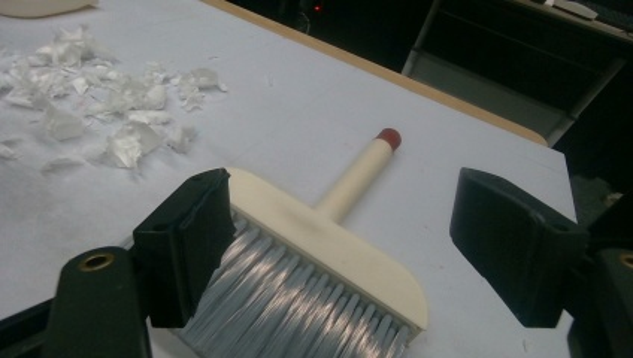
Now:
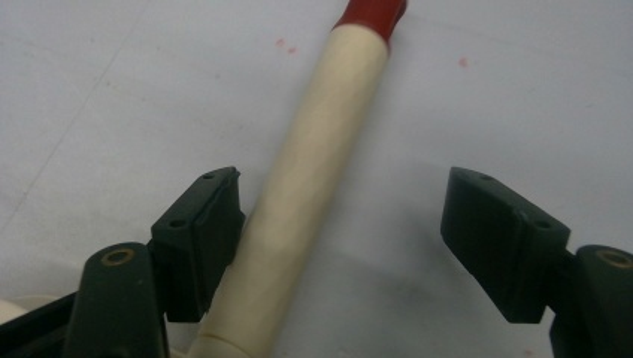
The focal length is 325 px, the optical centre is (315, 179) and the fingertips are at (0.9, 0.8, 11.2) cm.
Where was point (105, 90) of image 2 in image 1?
[271, 138]
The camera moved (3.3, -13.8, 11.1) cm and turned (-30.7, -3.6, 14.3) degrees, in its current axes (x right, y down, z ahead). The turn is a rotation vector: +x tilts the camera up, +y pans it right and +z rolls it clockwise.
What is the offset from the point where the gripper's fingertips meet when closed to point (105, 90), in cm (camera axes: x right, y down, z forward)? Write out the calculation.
Same point in image 1: (271, 138)
Lens distortion: small
With the camera's turn undone = (271, 138) rotated by (30.7, 3.6, -14.3) degrees = (248, -56)
Shift in y = -56 - 90 = -146 px
Pixels from centre = -56 - 179 = -235 px
Depth = (focal length · move down - pixels from centre · move ahead) / shift = (325 · (-13.8) - (-235) · 11.1) / (-146) = (-4485 - (-2608.5)) / (-146) = -1876.5 / (-146) = 12.9 cm
Right of the camera ≈ -8.5 cm
Down from the camera ≈ -3.6 cm
Offset = (right, down, depth) - fingertips = (-8.5, -3.6, 12.9) - (0.9, 0.8, 11.2) = (-9.4, -4.4, 1.7) cm
Between the fingers? no
